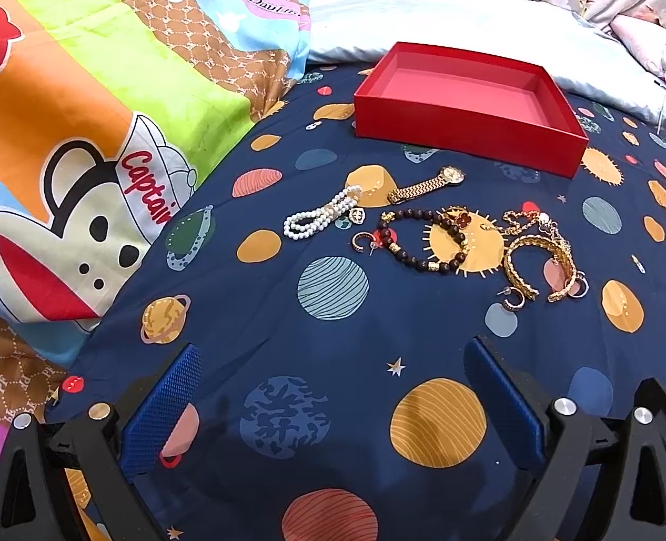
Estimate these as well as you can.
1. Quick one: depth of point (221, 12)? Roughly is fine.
40cm
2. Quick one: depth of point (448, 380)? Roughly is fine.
17cm
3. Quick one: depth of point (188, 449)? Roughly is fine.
16cm
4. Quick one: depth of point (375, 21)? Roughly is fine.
52cm
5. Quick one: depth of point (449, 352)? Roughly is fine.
18cm
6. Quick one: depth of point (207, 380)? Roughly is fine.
19cm
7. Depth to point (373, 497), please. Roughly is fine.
14cm
